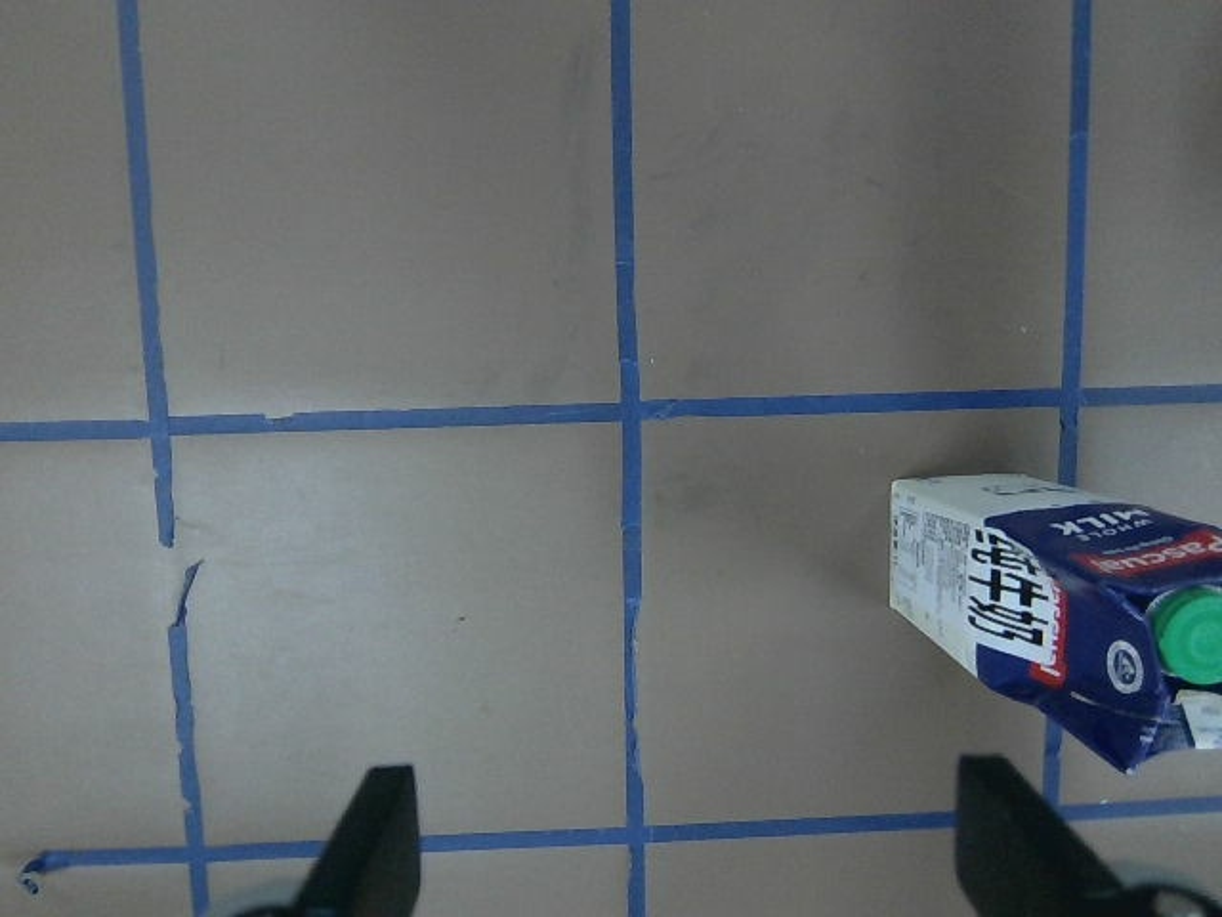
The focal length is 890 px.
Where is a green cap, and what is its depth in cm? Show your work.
Position in the image: (1186, 612)
Endpoints: (1185, 589), (1185, 679)
Size in the image = 679 - 589 = 90 px
Actual size: about 3.0 cm
Depth = focal length * actual size / size in the image = 890 * 3.0 / 90 = 29.7 cm
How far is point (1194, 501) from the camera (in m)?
0.490
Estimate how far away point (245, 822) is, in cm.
49.3
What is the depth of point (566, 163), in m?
0.454
